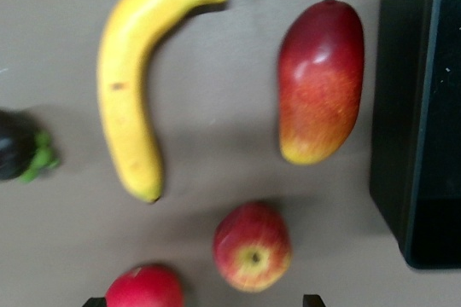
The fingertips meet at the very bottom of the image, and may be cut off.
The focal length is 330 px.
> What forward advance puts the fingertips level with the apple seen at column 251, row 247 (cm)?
10.6 centimetres
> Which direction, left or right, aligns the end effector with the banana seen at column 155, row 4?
left
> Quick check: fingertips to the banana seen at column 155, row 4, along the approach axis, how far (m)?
0.091 metres
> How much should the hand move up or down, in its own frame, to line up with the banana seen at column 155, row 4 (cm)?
18.2 centimetres up
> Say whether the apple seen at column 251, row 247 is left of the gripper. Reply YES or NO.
NO
